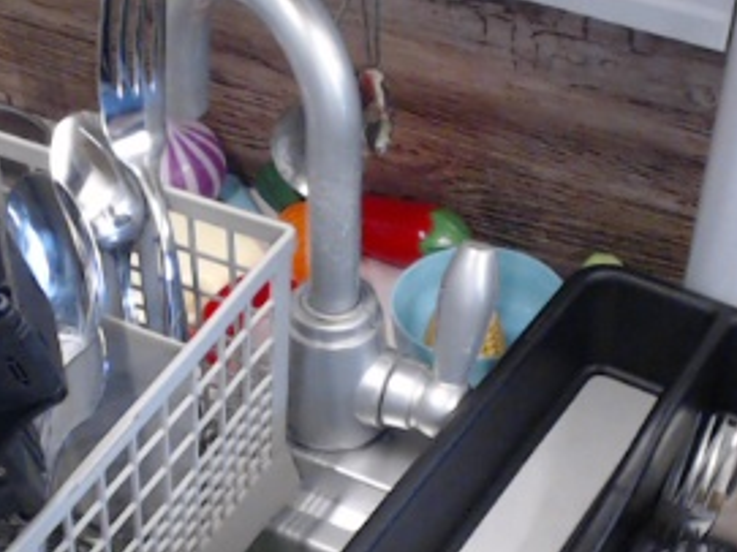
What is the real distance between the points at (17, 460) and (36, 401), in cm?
3.2
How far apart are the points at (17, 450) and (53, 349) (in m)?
0.042
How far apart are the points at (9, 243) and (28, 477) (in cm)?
7.9
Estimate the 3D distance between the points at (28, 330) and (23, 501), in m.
0.073
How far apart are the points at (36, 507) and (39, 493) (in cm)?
0.4
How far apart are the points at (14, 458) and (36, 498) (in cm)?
2.2
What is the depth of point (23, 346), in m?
0.379
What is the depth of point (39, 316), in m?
0.396
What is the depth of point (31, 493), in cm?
44.0
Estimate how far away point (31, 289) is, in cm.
39.4
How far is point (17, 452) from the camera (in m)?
0.432
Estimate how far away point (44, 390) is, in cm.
40.0
